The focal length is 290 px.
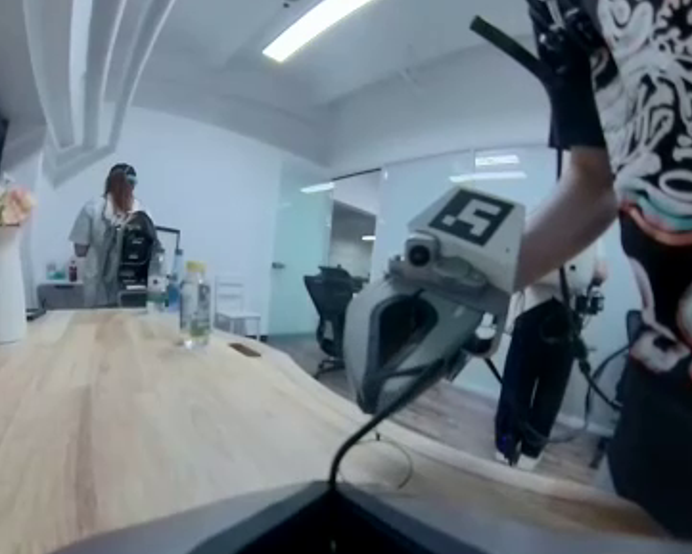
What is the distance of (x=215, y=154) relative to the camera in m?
3.45

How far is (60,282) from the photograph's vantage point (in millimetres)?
1795

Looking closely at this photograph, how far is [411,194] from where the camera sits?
3673mm

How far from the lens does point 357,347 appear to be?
186 millimetres

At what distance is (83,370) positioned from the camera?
318 millimetres

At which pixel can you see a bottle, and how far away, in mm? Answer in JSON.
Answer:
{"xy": [196, 305], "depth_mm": 541}

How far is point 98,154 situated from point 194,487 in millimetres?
3660

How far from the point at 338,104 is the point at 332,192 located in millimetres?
1478

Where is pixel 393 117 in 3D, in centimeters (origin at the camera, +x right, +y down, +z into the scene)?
(65.8, -218.7, 386.2)

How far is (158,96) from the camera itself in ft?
9.45

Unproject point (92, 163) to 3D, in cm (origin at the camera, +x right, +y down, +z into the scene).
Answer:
(-255.6, -132.6, 239.2)

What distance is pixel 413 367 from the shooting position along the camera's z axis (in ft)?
0.54

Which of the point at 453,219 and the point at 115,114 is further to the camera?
the point at 115,114

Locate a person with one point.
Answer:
(110,240)

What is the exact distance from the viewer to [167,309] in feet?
3.12

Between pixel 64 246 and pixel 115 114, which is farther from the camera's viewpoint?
pixel 64 246

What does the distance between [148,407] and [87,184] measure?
11.146 feet

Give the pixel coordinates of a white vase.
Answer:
[0,294]

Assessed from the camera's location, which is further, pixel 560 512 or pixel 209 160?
pixel 209 160

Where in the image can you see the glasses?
(336, 461)

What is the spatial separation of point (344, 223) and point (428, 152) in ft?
5.47
